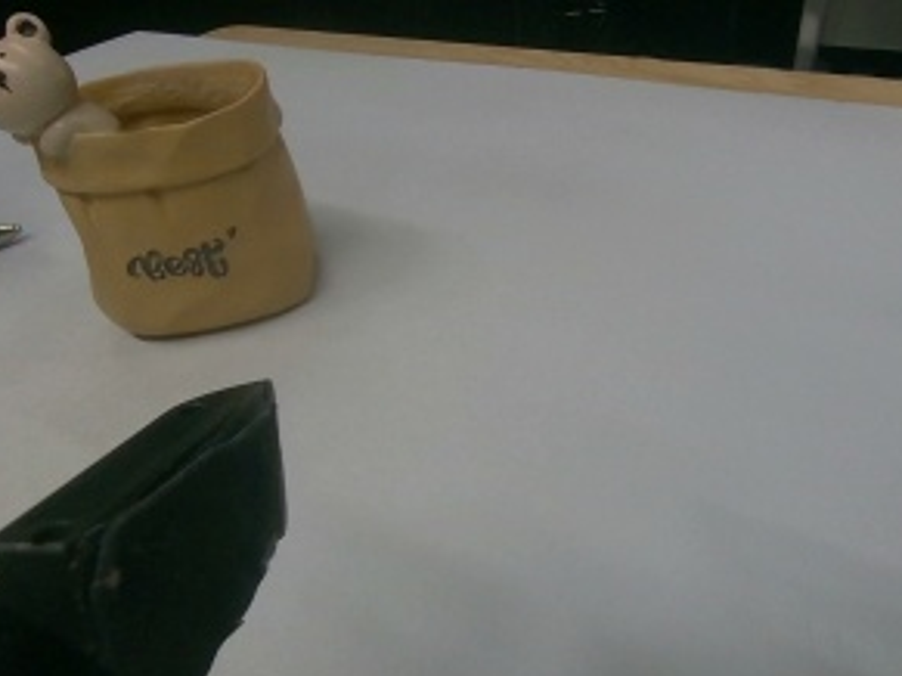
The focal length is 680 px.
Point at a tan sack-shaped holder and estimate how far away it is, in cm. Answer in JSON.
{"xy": [181, 190], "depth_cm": 21.4}
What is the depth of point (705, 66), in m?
0.476
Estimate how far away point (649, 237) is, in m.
0.276
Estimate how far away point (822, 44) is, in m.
1.580
